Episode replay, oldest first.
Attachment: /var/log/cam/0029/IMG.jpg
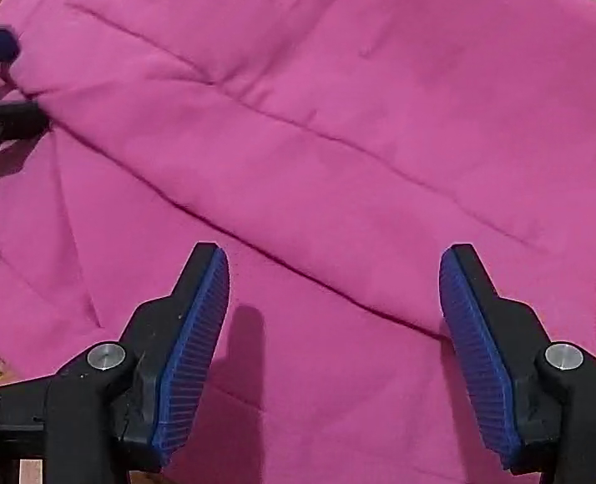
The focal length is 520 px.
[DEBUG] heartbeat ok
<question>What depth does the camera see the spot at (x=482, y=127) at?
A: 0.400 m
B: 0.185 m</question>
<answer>B</answer>
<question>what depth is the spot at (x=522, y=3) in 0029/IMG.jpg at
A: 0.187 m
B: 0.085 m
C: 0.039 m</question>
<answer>A</answer>
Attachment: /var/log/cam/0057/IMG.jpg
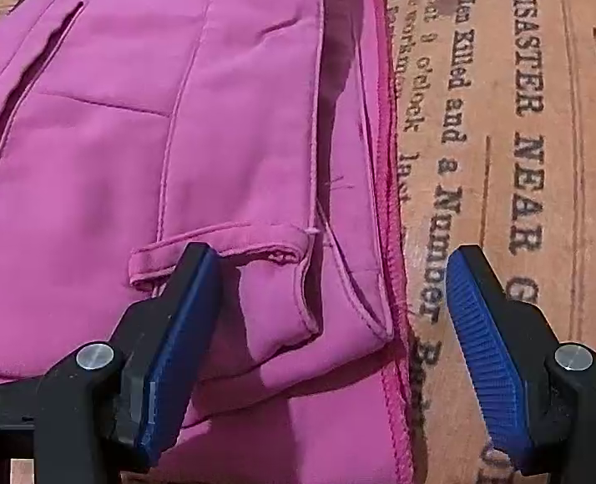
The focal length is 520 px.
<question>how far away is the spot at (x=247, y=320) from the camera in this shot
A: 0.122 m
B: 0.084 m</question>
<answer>A</answer>
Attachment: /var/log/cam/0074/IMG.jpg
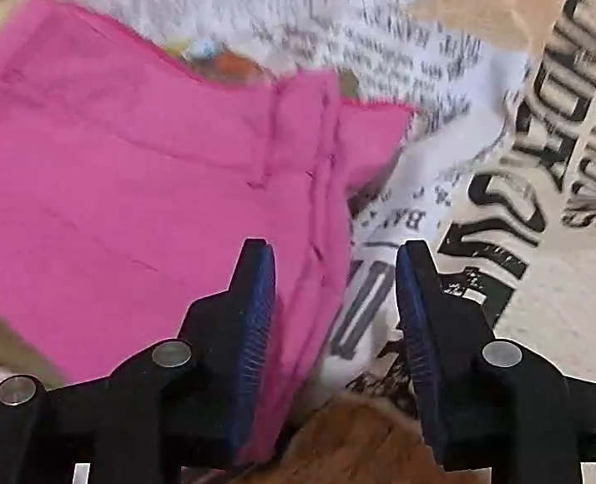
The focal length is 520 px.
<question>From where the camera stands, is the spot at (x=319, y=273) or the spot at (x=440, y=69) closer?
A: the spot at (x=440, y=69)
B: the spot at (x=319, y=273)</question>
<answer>B</answer>
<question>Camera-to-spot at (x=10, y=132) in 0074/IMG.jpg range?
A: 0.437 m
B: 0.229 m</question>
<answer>B</answer>
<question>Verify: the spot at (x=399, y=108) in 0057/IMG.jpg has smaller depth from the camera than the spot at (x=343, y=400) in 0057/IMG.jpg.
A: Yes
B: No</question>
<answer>B</answer>
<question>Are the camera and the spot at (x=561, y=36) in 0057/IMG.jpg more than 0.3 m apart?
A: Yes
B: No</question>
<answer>B</answer>
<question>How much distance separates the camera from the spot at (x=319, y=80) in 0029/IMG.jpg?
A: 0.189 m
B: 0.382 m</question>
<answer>A</answer>
